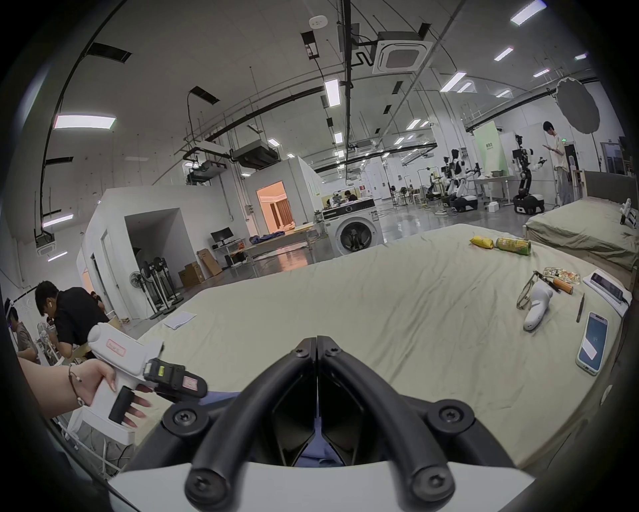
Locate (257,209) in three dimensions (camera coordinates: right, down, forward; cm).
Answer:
(-247.7, -184.7, 705.0)

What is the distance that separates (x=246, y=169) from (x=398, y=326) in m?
8.001

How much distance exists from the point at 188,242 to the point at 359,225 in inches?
202.20

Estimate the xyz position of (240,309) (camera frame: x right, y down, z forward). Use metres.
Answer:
(-0.359, 0.241, 0.786)

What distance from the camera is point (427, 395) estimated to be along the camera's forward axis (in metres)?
0.222

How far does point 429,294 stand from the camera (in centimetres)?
48.8

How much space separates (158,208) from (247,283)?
193.43 inches

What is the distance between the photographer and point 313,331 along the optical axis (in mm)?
504

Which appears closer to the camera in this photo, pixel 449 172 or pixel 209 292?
pixel 209 292

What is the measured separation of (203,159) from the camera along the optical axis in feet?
17.170

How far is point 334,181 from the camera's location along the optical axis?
7.844m

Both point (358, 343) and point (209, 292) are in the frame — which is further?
point (209, 292)

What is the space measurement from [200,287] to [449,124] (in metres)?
9.554

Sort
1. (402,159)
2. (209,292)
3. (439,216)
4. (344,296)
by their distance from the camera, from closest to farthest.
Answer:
(344,296), (209,292), (439,216), (402,159)

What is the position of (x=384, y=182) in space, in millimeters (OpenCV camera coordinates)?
(2701, -3090, 7290)

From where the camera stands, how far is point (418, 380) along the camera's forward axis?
0.259 meters

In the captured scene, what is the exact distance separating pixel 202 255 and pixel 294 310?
5.580 m

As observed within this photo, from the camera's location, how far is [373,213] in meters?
1.971

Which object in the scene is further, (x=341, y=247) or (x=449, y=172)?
(x=449, y=172)

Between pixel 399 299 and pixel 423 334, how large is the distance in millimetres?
167

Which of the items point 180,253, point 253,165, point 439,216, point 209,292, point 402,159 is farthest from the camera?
point 402,159

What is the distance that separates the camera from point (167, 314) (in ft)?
9.388

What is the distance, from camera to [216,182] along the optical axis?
6.175 meters
